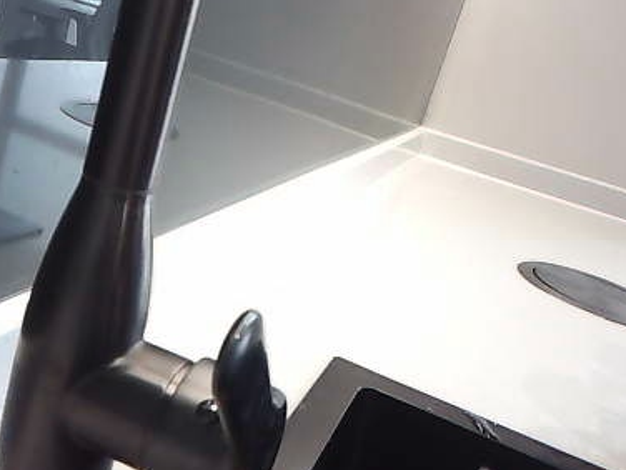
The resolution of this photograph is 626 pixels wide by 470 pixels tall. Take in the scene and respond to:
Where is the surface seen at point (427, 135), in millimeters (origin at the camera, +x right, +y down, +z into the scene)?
(205, -180, 1382)

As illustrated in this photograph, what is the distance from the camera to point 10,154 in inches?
12.36

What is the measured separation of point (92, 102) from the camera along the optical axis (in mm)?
357

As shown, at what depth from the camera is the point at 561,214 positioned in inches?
49.16

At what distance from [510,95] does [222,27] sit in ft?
3.152

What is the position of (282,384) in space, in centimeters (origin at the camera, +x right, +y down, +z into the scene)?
(-1.8, 8.8, 44.9)

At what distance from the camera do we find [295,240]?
729 mm

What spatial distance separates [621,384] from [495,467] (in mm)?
204

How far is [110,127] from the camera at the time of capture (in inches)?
8.90

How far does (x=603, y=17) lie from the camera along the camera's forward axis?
1.279 metres

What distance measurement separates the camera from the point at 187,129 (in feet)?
1.580

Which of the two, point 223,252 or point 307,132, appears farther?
point 307,132

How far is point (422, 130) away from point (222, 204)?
0.831 metres

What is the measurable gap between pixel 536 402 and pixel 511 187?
2.846 ft

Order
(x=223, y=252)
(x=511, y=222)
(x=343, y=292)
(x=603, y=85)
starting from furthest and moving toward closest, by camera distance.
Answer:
(x=603, y=85)
(x=511, y=222)
(x=343, y=292)
(x=223, y=252)

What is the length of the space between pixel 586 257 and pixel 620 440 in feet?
1.716

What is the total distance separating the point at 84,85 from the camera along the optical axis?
34.7 centimetres

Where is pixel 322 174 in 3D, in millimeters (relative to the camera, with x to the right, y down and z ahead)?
(10, -64, 800)

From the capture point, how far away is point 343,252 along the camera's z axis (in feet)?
2.429

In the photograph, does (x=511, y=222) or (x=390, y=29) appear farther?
(x=511, y=222)

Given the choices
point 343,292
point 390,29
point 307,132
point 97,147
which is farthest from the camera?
point 390,29

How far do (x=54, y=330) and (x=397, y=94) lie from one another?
2.934ft

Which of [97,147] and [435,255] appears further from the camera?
[435,255]
